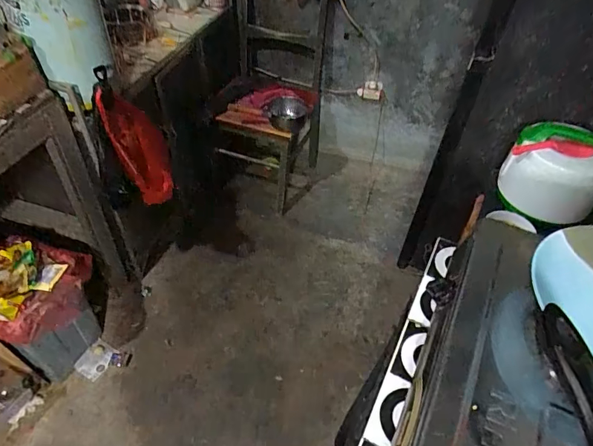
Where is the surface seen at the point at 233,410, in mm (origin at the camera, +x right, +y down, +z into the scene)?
(-198, 591, 1331)

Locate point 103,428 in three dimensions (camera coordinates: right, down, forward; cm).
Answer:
(-56.2, 59.5, 122.5)

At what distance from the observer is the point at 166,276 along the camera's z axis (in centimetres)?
158.0

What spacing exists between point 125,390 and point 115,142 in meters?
0.75

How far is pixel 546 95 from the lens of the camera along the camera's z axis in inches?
43.84

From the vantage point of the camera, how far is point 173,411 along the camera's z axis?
1280mm

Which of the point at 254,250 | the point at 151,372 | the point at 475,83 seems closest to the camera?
the point at 475,83

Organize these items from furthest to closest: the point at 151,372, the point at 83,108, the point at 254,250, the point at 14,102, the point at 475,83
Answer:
1. the point at 254,250
2. the point at 151,372
3. the point at 475,83
4. the point at 83,108
5. the point at 14,102

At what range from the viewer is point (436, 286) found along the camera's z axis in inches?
24.38

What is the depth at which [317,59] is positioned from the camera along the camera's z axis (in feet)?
5.19

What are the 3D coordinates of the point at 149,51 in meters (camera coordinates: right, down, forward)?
(-0.422, -0.492, 1.213)

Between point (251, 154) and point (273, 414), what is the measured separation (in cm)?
91.2

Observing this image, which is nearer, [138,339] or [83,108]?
[83,108]

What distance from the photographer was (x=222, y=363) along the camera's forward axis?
140.4 cm

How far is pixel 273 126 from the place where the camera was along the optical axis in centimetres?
143.8

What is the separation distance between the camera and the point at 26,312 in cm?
102.8

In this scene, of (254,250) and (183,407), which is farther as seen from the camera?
(254,250)

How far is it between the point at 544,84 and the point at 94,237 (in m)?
1.31

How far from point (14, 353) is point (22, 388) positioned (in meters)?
0.10

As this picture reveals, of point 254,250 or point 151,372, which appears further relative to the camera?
point 254,250

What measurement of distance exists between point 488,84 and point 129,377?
1384 millimetres

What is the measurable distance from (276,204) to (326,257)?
359 mm

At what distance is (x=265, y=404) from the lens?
1.34 metres
